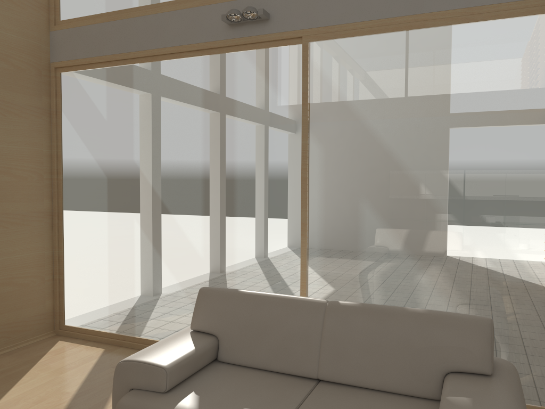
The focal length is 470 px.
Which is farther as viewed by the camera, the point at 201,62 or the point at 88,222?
the point at 88,222

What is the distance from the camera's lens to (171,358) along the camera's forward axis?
259cm

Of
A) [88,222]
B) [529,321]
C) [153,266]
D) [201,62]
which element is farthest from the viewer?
[88,222]

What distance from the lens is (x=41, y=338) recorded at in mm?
4587

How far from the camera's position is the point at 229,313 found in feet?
9.68

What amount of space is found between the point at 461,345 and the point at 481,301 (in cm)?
87

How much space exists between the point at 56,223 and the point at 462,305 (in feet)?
12.4

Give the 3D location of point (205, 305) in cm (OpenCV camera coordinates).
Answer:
(-43, 65, 303)

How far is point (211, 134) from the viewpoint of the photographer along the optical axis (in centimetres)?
397

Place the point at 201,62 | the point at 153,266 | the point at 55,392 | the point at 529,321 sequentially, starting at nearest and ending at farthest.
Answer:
1. the point at 529,321
2. the point at 55,392
3. the point at 201,62
4. the point at 153,266

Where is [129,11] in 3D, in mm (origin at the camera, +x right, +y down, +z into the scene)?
(-1288, -1739, 4254)

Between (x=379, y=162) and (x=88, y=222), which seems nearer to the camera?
(x=379, y=162)

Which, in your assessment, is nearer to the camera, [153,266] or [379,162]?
[379,162]

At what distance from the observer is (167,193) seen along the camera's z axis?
4.17 m

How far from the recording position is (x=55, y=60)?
181 inches

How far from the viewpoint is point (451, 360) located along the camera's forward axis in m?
2.40

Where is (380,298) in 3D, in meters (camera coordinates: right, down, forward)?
(0.78, 0.68, 3.43)

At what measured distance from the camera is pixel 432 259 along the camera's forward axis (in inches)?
129

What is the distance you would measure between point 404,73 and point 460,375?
2.01 metres

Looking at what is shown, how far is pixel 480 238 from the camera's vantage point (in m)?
3.15

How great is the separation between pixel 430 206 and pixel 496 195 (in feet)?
1.39

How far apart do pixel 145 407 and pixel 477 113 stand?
2684 mm

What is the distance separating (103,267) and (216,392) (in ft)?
7.95
